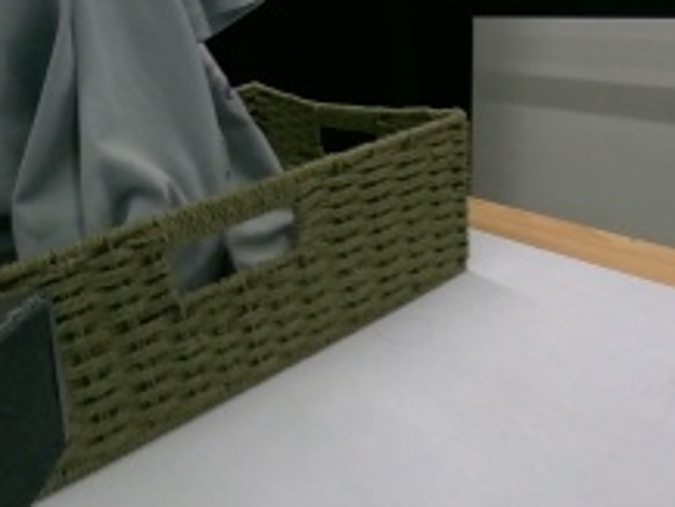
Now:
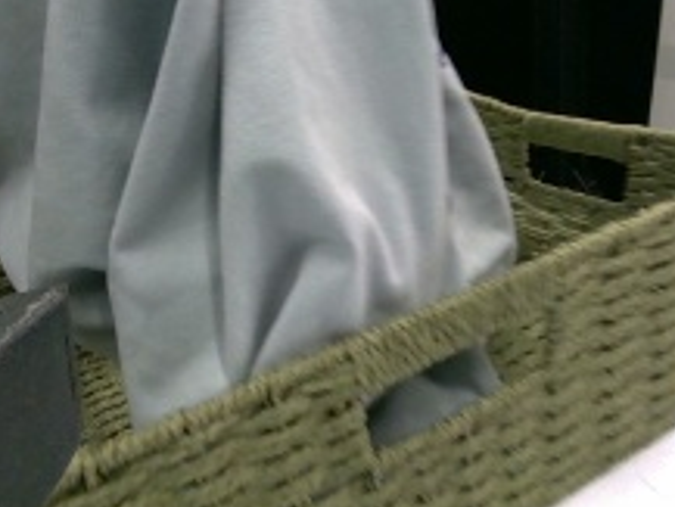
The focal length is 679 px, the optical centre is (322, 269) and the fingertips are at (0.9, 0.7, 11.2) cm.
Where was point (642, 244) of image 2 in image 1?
[354, 169]
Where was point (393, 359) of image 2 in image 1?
[186, 228]
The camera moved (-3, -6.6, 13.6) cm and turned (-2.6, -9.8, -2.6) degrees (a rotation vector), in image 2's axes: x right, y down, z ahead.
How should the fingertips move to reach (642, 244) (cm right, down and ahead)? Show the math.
Same point in image 1: (354, 169)
Lens distortion: small
Corrected for the turn = (354, 169) rotated by (2.6, 9.8, 2.6) degrees = (479, 139)
Parallax in x = 479 − 642 = -163 px
Pixels from centre = 479 − 322 = 157 px
Depth = (focal length × move right − pixels from centre × move ahead) / parallax = (679 × (-3) − 157 × 13.6) / (-163) = (-2037 − 2135.2) / (-163) = -4172.2 / (-163) = 25.6 cm
Right of the camera = (x − centre x) × depth / focal length = (642 − 322) × 25.6 / 679 = 12.1 cm
Down from the camera = (y − centre y) × depth / focal length = (244 − 269) × 25.6 / 679 = -0.9 cm
Offset = (right, down, depth) − fingertips = (12.1, -0.9, 25.6) − (0.9, 0.7, 11.2) = (11.2, -1.6, 14.4) cm
Would the fingertips close on that exact spot? no
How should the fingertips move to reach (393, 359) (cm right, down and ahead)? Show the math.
Same point in image 1: (186, 228)
Lens distortion: small
Corrected for the turn = (186, 228) rotated by (2.6, 9.8, 2.6) degrees = (306, 195)
Parallax in y = 195 − 359 = -164 px
Pixels from centre = 195 − 269 = -74 px
Depth = (focal length × move down − pixels from centre × move ahead) / parallax = (679 × (-6.6) − (-74) × 13.6) / (-164) = (-4481.4 − (-1006.4)) / (-164) = -3475 / (-164) = 21.2 cm
Right of the camera = (x − centre x) × depth / focal length = (393 − 322) × 21.2 / 679 = 2.2 cm
Down from the camera = (y − centre y) × depth / focal length = (359 − 269) × 21.2 / 679 = 2.8 cm
Offset = (right, down, depth) − fingertips = (2.2, 2.8, 21.2) − (0.9, 0.7, 11.2) = (1.3, 2.1, 10.0) cm
Would the fingertips close on that exact spot? no
